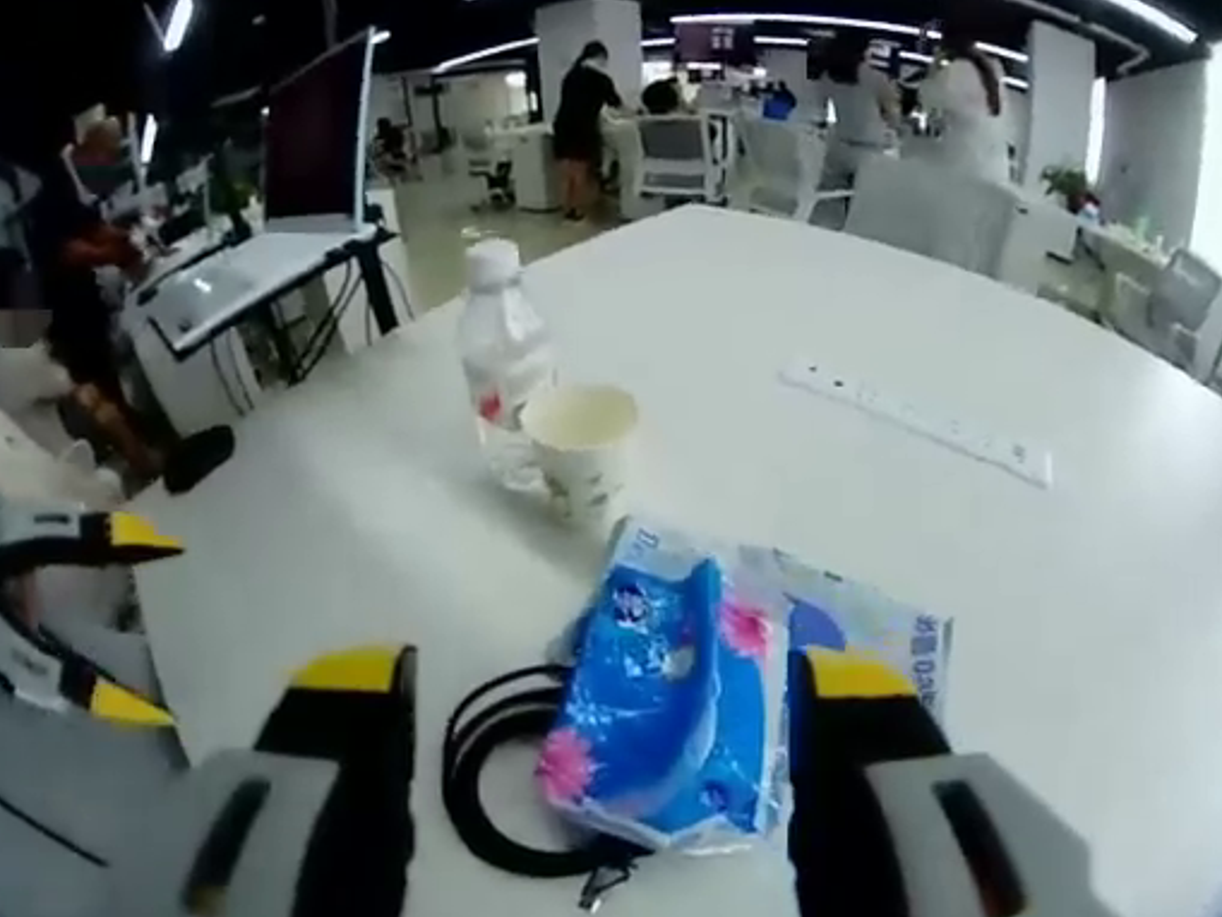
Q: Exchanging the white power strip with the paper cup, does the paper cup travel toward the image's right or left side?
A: right
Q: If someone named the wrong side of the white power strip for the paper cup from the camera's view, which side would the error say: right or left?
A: right
